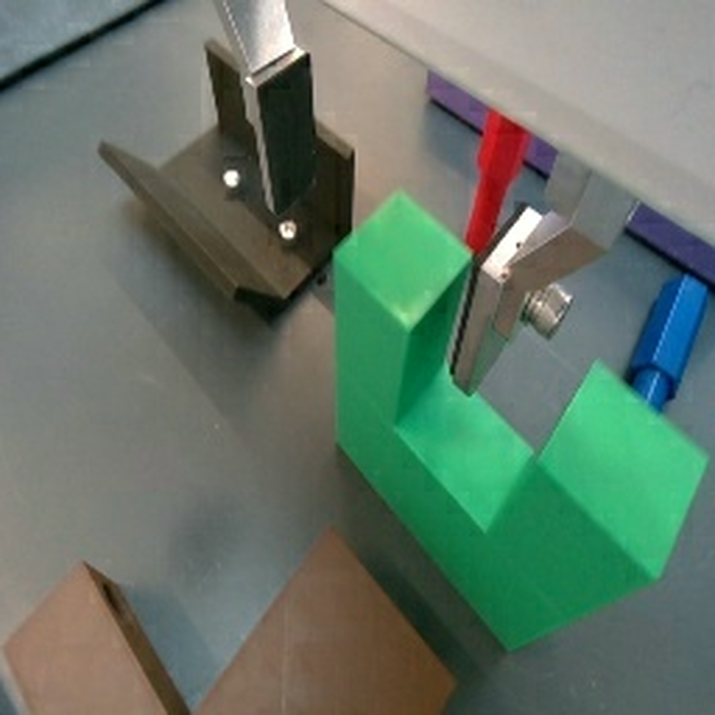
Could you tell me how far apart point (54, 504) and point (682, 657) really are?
about 27.4 cm
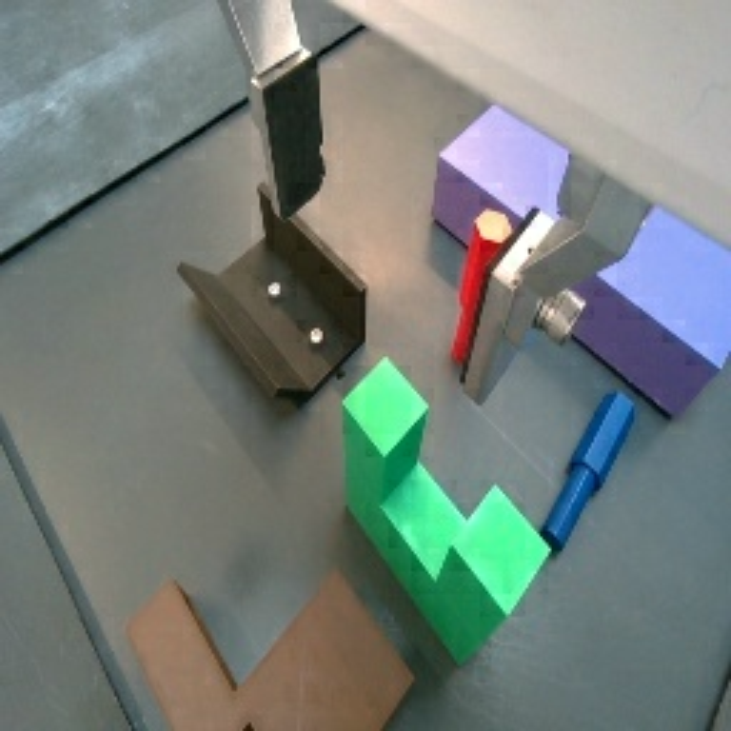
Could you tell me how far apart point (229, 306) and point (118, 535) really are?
about 14.0 cm
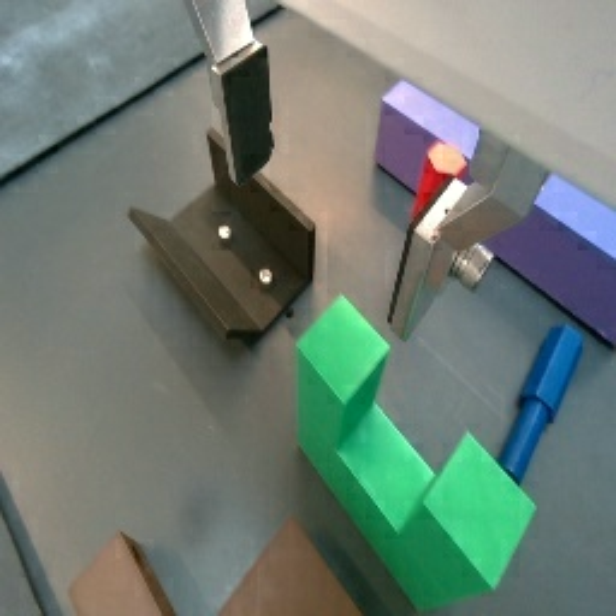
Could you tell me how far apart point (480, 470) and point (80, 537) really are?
about 22.5 cm
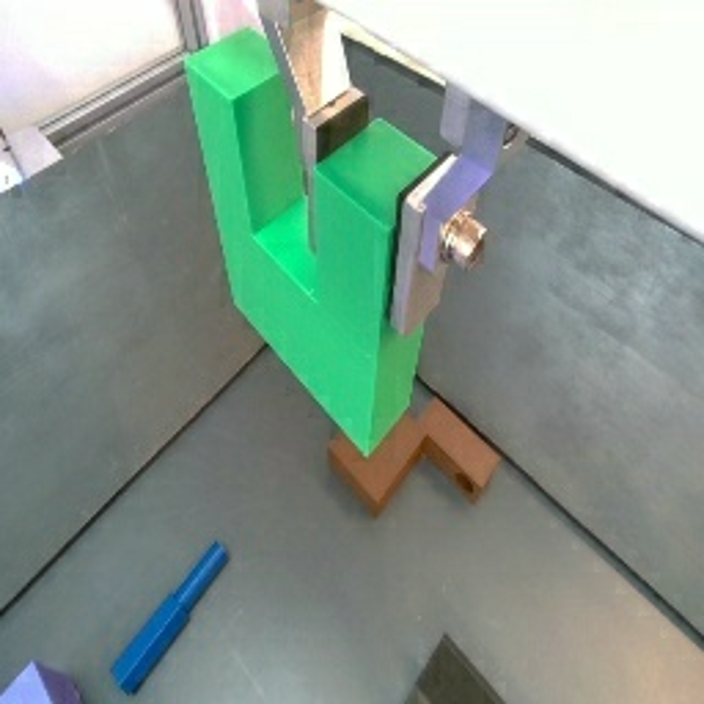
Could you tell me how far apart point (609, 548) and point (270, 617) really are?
about 29.3 cm
